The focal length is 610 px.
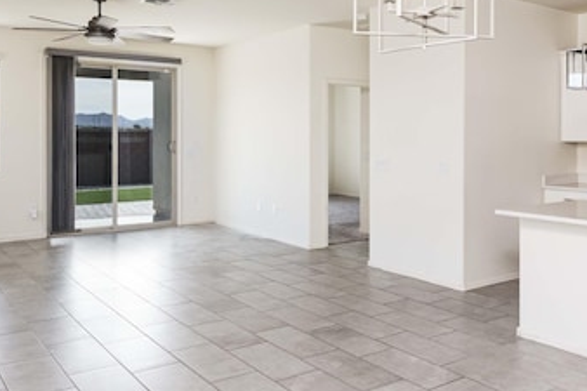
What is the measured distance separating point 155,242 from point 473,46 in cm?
479

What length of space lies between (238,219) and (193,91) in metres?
2.10

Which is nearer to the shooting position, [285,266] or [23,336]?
[23,336]

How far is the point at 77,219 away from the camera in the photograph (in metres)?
8.79

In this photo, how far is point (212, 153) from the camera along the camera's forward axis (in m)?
9.63

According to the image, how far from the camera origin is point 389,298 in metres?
5.21

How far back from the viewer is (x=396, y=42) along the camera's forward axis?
19.5 feet

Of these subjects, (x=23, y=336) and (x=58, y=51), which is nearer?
(x=23, y=336)

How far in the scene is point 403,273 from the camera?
19.8 feet

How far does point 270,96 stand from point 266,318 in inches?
161

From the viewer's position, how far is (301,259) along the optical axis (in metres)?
6.87

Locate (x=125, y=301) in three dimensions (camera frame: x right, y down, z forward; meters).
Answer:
(-1.39, 0.88, 5.30)

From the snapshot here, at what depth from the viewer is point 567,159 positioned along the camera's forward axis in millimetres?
6278

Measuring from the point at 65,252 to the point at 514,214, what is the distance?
5.40 metres

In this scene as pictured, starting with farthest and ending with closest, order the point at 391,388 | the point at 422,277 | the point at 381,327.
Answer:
the point at 422,277, the point at 381,327, the point at 391,388

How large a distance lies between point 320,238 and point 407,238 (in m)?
1.78

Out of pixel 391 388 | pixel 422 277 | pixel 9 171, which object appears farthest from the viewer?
pixel 9 171

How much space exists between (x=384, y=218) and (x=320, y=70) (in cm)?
219

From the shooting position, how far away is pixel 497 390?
3.33m

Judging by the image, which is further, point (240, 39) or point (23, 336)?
point (240, 39)

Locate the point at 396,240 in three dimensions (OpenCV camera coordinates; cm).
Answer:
(104, 45, 609)

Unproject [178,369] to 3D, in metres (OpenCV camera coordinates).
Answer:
(-0.68, 1.03, 3.77)

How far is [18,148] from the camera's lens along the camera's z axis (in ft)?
26.8
